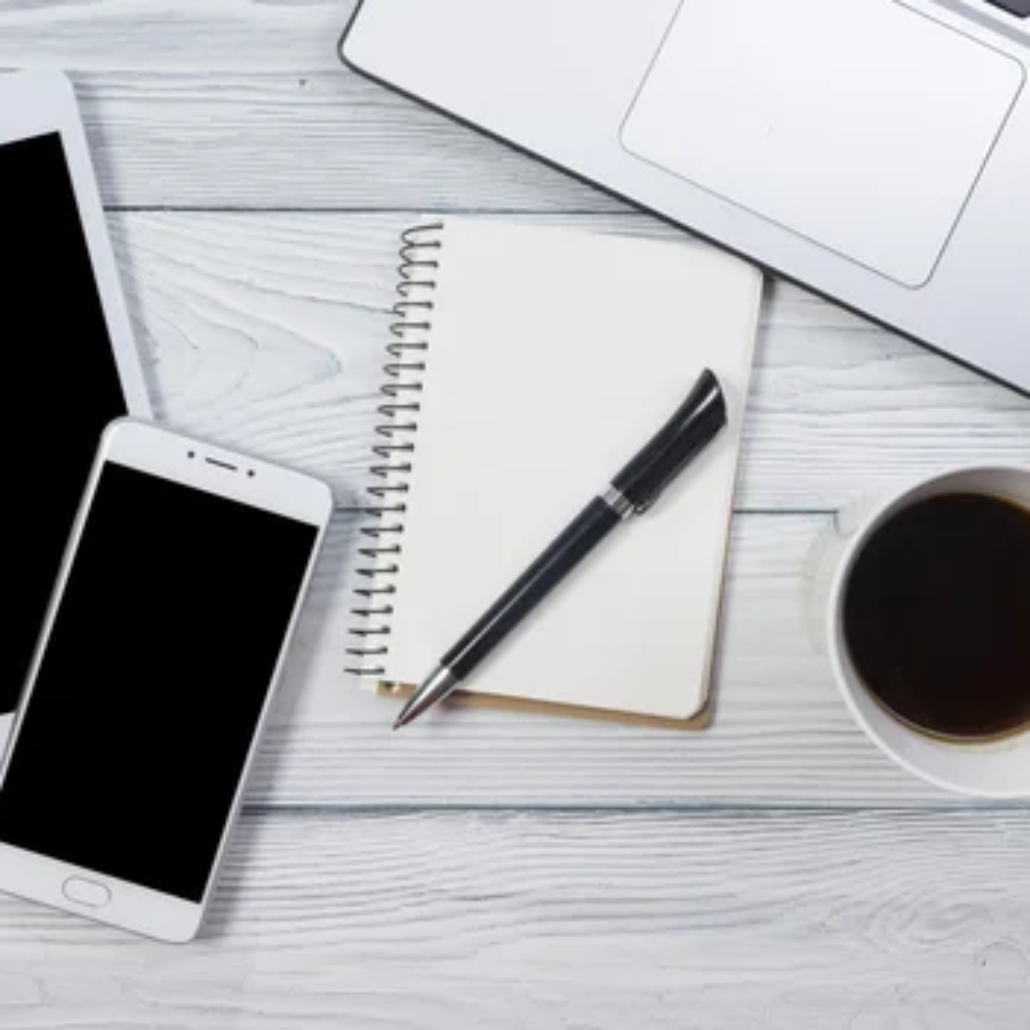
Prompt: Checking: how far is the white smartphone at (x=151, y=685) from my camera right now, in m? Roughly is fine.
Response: 0.70 metres.

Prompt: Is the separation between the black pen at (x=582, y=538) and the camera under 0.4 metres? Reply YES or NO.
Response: NO

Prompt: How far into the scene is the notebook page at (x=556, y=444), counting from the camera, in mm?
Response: Roughly 705 millimetres.

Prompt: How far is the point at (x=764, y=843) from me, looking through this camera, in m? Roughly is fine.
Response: The camera is 0.71 metres from the point at (x=764, y=843).

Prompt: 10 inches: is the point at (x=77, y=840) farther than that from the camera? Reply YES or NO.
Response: YES

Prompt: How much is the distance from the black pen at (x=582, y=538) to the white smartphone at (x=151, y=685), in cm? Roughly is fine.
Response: About 14 centimetres.

